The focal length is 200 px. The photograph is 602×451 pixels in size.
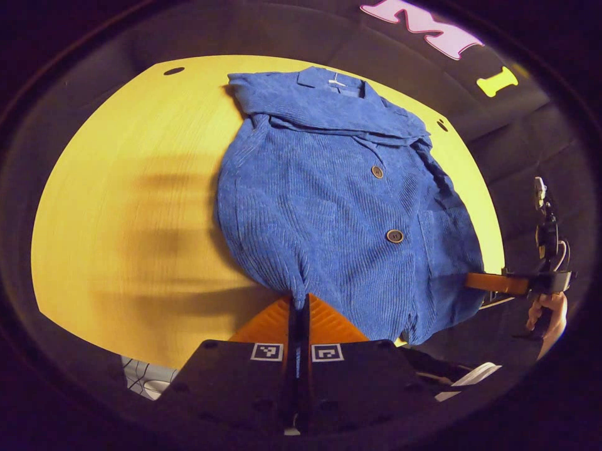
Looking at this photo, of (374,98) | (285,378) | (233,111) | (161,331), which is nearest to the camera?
(285,378)

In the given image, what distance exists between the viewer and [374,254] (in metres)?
0.199

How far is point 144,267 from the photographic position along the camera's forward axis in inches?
6.08

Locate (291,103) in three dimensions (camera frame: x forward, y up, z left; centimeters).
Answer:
(24.2, 20.4, 1.3)

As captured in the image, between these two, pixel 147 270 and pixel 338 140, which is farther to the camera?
pixel 338 140

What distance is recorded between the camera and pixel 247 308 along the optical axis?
6.66 inches

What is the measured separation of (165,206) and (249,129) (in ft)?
0.488

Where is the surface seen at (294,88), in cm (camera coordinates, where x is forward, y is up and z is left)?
(28.3, 28.2, 1.1)

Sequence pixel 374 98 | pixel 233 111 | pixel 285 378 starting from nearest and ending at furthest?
pixel 285 378 → pixel 233 111 → pixel 374 98

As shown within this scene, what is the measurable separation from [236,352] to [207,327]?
0.115m

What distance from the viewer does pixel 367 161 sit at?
0.829 ft

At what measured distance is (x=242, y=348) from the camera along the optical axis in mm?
71

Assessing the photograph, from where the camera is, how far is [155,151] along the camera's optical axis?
198 millimetres

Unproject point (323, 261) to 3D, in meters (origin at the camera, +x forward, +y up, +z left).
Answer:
(0.185, -0.039, -0.021)

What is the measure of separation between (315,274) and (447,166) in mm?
436

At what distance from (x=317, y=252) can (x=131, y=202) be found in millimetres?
223

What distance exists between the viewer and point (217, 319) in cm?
15.9

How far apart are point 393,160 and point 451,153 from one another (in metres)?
0.316

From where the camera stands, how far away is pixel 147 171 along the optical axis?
7.38 inches

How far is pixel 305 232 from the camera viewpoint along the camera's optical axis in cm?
19.0

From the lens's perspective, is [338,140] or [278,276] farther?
[338,140]

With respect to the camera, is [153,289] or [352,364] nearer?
[352,364]

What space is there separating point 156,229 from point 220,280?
0.307 feet
